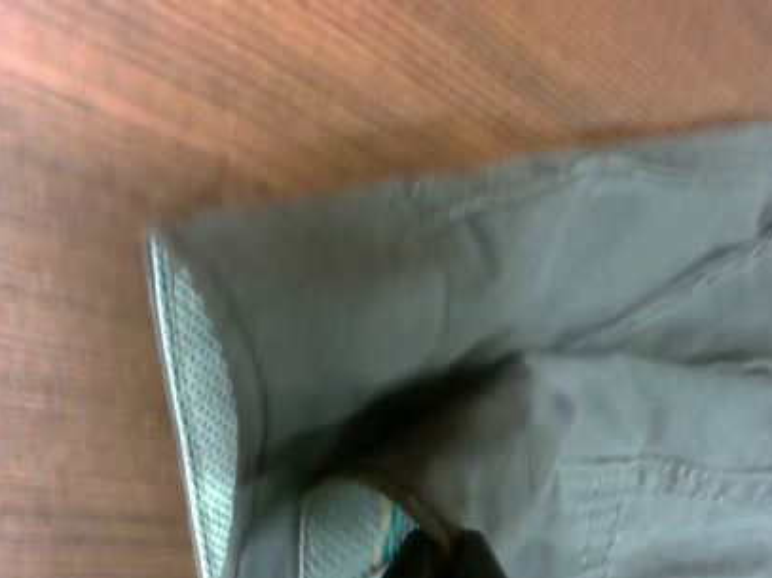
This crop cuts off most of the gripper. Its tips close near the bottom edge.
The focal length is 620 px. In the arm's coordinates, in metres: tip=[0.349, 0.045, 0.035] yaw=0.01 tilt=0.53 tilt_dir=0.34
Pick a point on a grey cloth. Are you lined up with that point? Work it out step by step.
Grey cloth: pixel (670, 357)
Spot straight below the gripper: (375, 478)
Error right in the picture ≈ 0.104 m
Error up in the picture ≈ 0.003 m
Picture right, in the arm's axes = (cos(yaw), sin(yaw)) = (cos(0.01), sin(0.01)) = (1.000, 0.010)
Picture up, in the arm's axes = (-sin(yaw), cos(yaw)) = (-0.010, 1.000)
Move = error right × picture right + error up × picture up = 0.104 × (1.000, 0.010) + 0.003 × (-0.010, 1.000) = (0.104, 0.004) m
Target = tip + move = (0.349, 0.045) + (0.104, 0.004) = (0.453, 0.049) m
Length of the move = √(0.104² + 0.004²) = 0.104 m
Lined up (within 0.02 m)? 0.104 ≥ 0.02, so no
